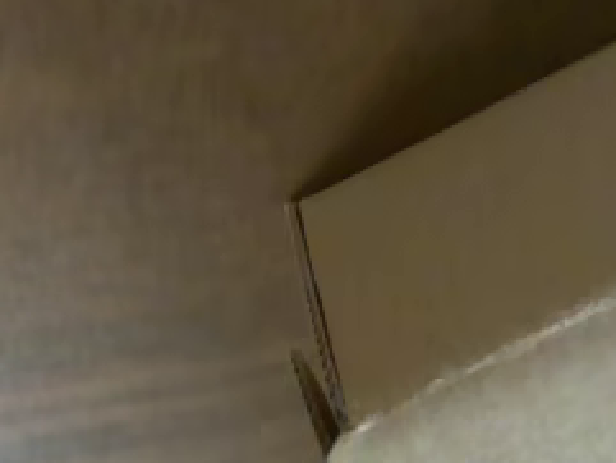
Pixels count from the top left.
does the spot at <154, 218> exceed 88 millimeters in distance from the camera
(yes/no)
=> Yes
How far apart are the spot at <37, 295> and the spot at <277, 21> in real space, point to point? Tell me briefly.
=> Straight line: 76 millimeters.
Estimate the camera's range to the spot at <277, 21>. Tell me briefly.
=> Roughly 165 millimeters from the viewpoint.
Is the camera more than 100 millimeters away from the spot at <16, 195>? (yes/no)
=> Yes
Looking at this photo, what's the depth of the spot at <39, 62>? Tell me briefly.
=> About 164 millimeters.
